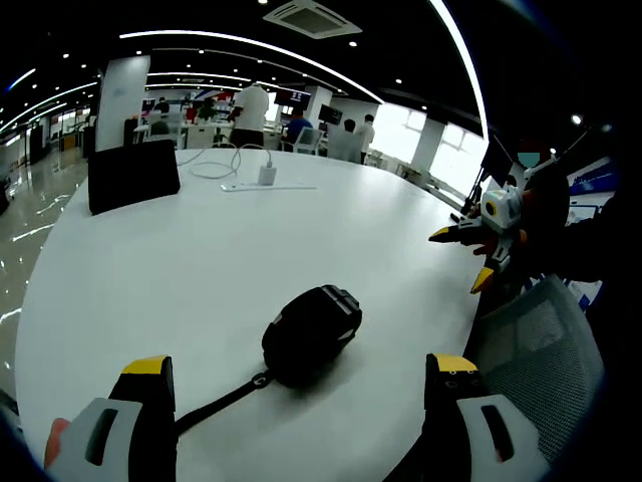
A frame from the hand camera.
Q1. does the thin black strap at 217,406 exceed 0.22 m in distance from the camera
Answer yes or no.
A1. no

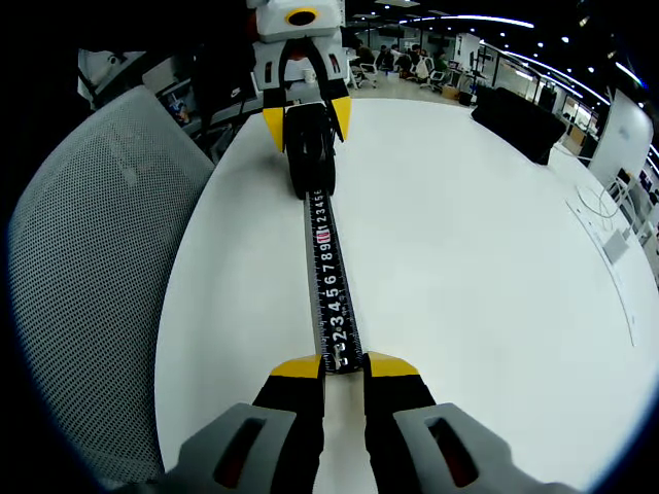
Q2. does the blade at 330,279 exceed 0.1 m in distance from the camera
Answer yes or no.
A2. yes

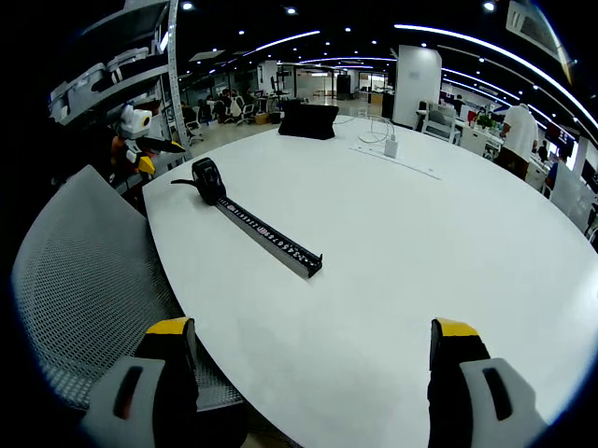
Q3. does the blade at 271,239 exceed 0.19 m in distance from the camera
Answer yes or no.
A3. yes

